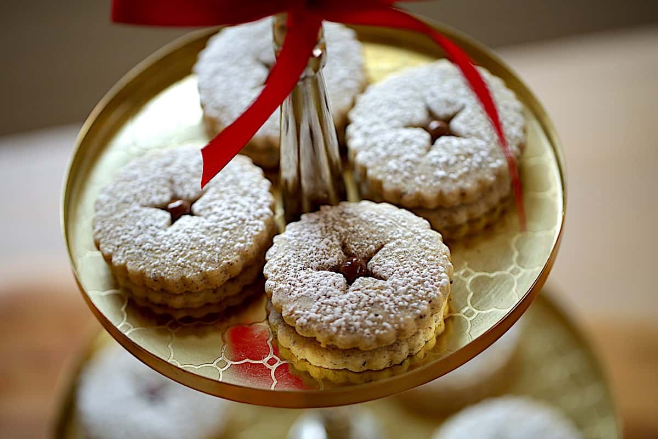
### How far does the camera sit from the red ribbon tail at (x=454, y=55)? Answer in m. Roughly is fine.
0.41m from the camera.

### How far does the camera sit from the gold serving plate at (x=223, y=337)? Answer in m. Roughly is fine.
0.41m from the camera.

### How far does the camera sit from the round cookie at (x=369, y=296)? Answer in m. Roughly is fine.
0.39m from the camera.

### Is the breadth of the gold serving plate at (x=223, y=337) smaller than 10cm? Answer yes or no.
No.

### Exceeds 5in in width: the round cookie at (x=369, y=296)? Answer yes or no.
No.

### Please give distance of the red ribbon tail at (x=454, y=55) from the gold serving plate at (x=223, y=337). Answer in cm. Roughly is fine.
That's roughly 12cm.

